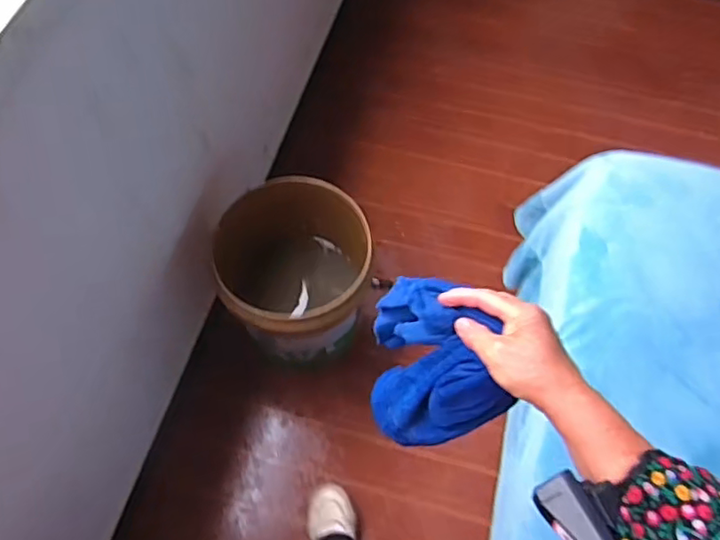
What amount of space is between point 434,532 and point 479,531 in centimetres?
9.3

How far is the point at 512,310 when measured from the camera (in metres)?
0.50

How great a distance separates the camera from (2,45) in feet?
2.01

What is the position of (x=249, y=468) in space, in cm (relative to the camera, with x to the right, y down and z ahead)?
(-24.5, 44.1, 135.9)

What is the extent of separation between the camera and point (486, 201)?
1.62 metres

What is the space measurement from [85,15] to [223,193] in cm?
58.9

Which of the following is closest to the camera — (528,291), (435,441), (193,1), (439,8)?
(435,441)

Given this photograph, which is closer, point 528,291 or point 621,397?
point 621,397

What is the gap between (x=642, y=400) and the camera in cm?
89.7

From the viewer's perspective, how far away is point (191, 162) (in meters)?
1.13

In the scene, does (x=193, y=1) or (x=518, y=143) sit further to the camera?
(x=518, y=143)

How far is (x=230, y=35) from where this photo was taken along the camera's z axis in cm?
125.1

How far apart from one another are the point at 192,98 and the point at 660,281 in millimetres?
851

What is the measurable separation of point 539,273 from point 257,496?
76.7 cm

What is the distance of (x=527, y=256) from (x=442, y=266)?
280 mm

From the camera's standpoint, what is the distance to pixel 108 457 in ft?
3.54

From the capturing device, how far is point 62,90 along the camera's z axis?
738 millimetres

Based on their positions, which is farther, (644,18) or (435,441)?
(644,18)

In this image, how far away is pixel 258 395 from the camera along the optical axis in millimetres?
1408

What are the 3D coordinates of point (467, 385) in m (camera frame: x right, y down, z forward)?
(0.094, 0.101, 0.535)

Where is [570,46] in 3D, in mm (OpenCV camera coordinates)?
(676, -718, 1966)

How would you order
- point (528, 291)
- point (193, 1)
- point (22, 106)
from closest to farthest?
point (22, 106) < point (193, 1) < point (528, 291)

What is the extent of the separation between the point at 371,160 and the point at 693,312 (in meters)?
0.96
